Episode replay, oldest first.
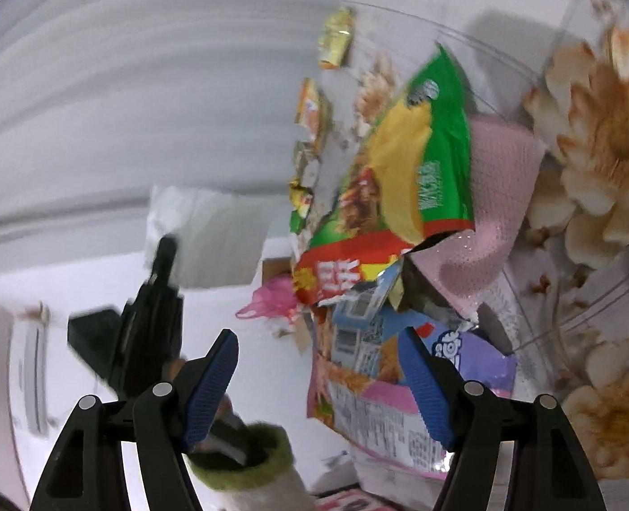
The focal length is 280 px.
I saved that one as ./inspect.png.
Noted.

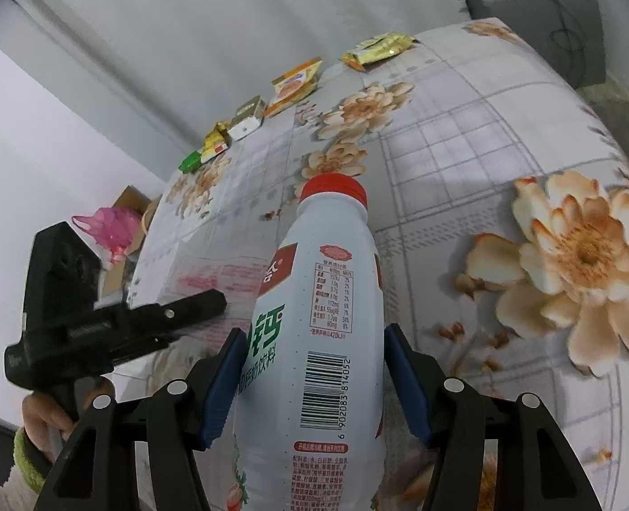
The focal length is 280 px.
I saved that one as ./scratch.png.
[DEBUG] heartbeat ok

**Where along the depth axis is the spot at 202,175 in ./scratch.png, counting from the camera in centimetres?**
42.9

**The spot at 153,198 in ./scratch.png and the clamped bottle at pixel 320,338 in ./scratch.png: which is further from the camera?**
spot at 153,198 in ./scratch.png

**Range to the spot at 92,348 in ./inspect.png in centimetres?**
19.6

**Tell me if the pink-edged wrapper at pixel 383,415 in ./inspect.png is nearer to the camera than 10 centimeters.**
No

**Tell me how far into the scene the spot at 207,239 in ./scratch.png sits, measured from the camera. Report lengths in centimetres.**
30.1

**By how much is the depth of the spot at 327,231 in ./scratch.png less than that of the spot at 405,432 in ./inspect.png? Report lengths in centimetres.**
5.0

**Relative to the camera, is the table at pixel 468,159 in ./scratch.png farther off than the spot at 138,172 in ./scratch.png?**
No

